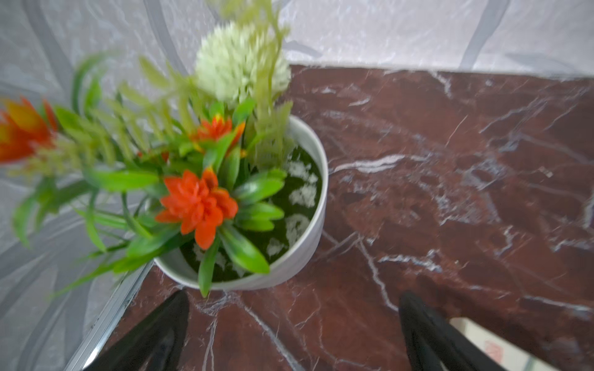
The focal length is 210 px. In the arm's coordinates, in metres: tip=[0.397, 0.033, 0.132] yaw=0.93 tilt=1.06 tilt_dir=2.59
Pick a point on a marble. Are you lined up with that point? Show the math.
Marble: at (461, 156)
Going straight down, the gripper lands at: (318, 316)
Error right in the image: about 0.181 m
Error up in the image: about 0.151 m
Image right, in the arm's axes = (cos(yaw), sin(yaw)) = (cos(0.93), sin(0.93)) = (0.598, 0.802)
Image up, in the arm's axes = (-sin(yaw), cos(yaw)) = (-0.802, 0.598)
Move = error right * image right + error up * image up = 0.181 * (0.598, 0.802) + 0.151 * (-0.802, 0.598) = (-0.013, 0.235) m
Target = tip + move = (0.397, 0.033) + (-0.013, 0.235) = (0.384, 0.268) m
Distance to move = sqrt((-0.013)^2 + 0.235^2) = 0.235 m
Lined up (within 0.02 m)? 0.235 >= 0.02, so no
